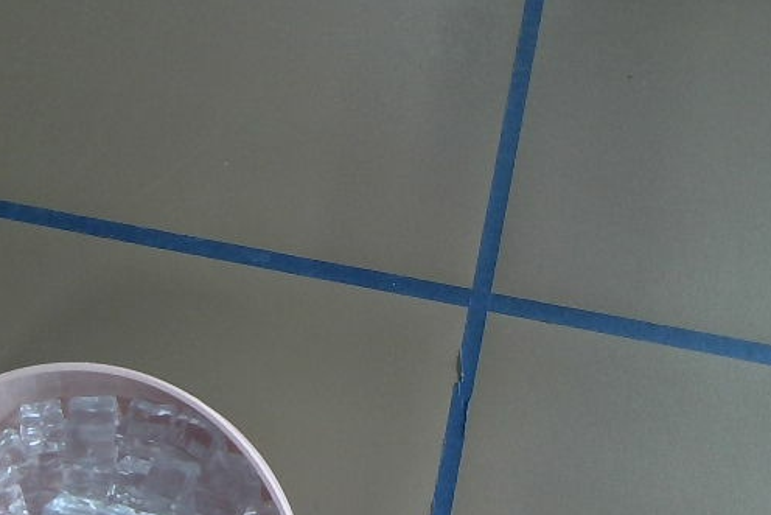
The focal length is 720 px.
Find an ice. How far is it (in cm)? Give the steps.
Pixel: (42, 420)
Edges: (38, 402), (45, 450)
Size in pixels = √((45 − 38)² + (450 − 402)²) = 49 px
Physical size ≈ 2.3 cm
Distance = focal length × physical size ÷ size in pixels = 720 × 2.3 ÷ 49 = 33.8 cm
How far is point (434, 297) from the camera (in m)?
0.385
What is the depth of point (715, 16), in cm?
39.3
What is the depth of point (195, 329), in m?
0.395
